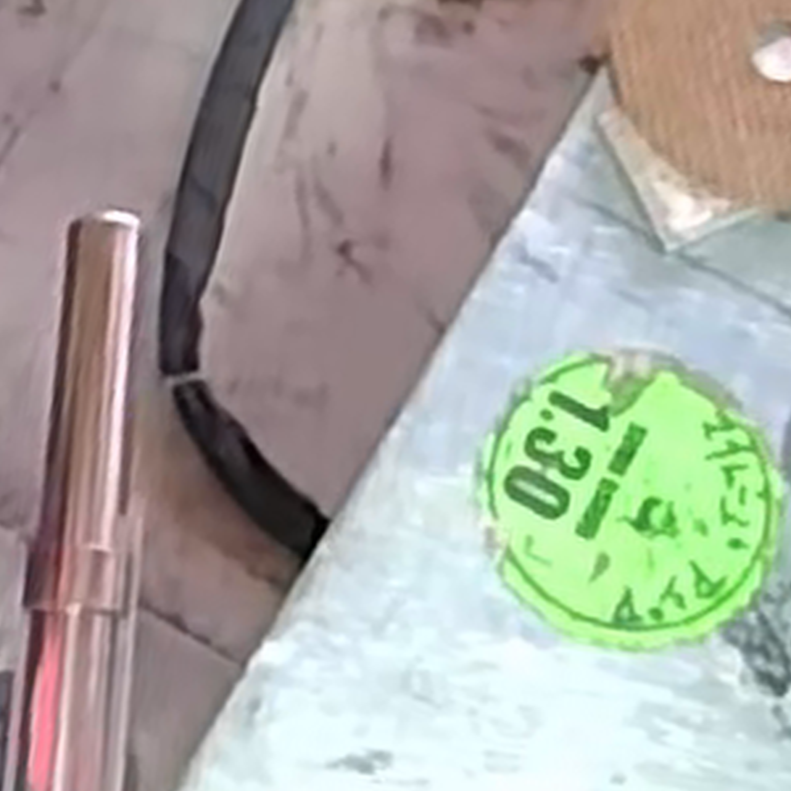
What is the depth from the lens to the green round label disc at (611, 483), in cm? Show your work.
Edges: (479, 497), (782, 497)
Physical size across the view ≈ 6.8 cm
Apparent size = 782 − 479 = 303 px
Focal length ≈ 1980 px
Distance = focal length × physical size / apparent size = 1980 × 6.8 / 303 = 44.4 cm
